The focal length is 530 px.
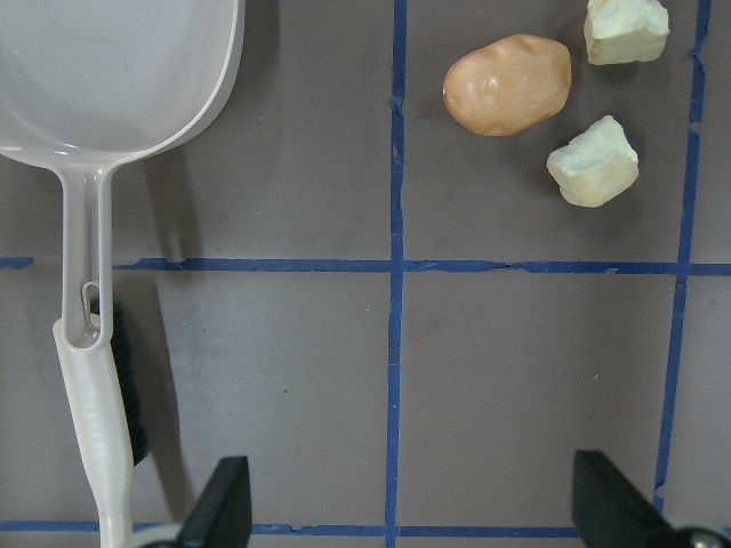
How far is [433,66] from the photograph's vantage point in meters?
0.419

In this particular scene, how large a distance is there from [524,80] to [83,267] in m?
0.333

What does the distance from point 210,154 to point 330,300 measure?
154 mm

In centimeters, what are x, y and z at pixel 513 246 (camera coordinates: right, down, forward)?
(12.0, -2.3, 43.9)

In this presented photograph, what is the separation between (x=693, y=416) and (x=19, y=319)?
23.01 inches

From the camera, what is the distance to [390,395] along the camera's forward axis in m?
0.457

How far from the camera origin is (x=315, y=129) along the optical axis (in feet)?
1.398

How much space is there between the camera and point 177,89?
422 mm

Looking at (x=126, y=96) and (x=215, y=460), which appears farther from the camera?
(x=215, y=460)

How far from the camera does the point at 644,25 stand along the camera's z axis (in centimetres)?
37.5

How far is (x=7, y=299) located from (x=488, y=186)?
41.3 cm

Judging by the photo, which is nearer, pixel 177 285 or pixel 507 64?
pixel 507 64

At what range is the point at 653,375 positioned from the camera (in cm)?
45.4

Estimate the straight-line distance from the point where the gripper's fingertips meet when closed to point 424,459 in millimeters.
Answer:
325

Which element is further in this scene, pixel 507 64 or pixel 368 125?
pixel 368 125

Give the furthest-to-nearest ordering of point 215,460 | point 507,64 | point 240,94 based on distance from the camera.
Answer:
point 215,460 → point 240,94 → point 507,64

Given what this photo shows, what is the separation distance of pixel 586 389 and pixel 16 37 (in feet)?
1.799

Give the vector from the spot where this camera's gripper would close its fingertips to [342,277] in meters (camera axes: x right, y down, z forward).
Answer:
(-0.033, -0.054, 0.283)

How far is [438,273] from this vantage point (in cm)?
44.2

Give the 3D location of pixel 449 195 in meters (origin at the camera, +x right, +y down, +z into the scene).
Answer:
(0.067, -0.064, 0.434)

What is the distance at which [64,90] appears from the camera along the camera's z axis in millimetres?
423

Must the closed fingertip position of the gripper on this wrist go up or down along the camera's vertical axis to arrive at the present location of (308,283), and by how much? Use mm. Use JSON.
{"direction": "up", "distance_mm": 50}

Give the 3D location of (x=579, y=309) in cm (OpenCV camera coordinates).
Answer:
(17.8, 3.0, 44.6)

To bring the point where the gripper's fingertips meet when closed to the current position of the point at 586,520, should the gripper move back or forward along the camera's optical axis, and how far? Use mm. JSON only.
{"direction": "back", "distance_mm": 24}

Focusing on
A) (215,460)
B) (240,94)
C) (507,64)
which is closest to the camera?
(507,64)

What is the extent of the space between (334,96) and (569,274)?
0.241 m

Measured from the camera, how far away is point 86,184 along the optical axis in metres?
0.365
